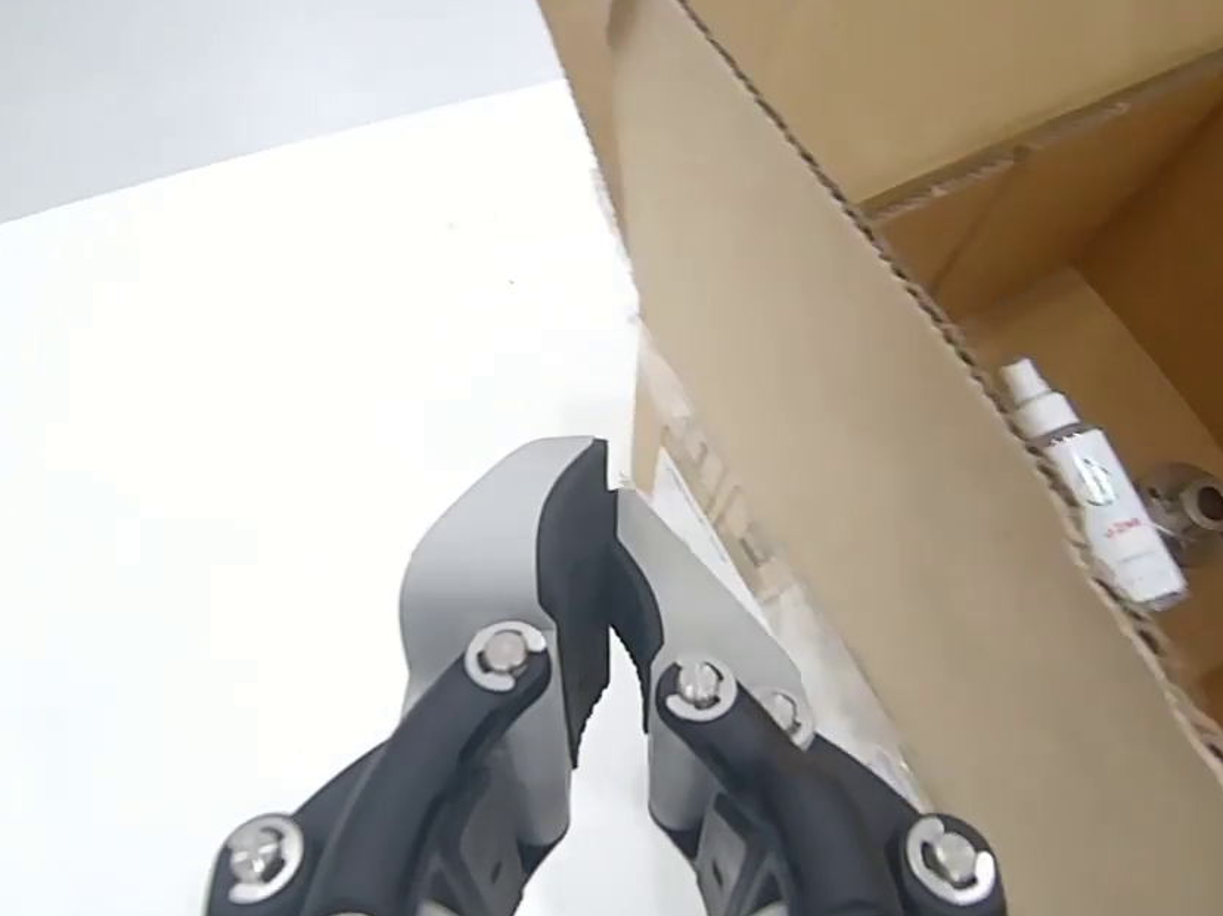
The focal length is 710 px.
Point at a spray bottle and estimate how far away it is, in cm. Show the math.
Location: (1093, 484)
Opposite edges: (1026, 358), (1159, 607)
Apparent span = √((1159 - 1026)² + (607 - 358)²) = 282 px
Physical span ≈ 13.8 cm
Distance = focal length · physical span / apparent span = 710 · 13.8 / 282 = 34.7 cm
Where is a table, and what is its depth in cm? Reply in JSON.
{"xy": [136, 381], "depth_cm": 38.3}
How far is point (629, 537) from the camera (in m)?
0.116
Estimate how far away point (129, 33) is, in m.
1.272
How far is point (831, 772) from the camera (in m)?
0.079
